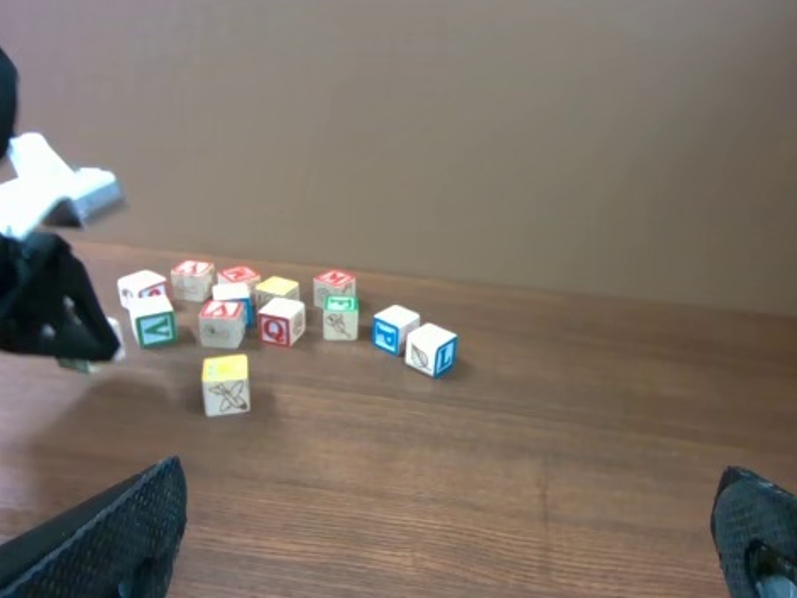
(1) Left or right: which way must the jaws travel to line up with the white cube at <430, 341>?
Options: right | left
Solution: left
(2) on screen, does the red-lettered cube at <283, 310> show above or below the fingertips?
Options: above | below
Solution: above
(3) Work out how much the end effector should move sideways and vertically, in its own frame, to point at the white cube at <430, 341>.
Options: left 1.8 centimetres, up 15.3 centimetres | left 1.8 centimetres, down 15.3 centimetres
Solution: left 1.8 centimetres, down 15.3 centimetres
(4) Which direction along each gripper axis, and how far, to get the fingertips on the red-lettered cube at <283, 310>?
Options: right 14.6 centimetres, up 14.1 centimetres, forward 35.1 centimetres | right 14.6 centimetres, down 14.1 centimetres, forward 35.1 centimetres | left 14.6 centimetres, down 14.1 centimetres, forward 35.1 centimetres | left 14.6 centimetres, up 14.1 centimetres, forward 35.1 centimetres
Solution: left 14.6 centimetres, down 14.1 centimetres, forward 35.1 centimetres
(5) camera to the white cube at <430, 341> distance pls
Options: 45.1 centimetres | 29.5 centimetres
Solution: 45.1 centimetres
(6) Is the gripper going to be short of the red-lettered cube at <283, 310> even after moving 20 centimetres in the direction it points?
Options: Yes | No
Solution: Yes
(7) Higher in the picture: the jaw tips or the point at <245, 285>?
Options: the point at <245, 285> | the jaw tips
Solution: the point at <245, 285>
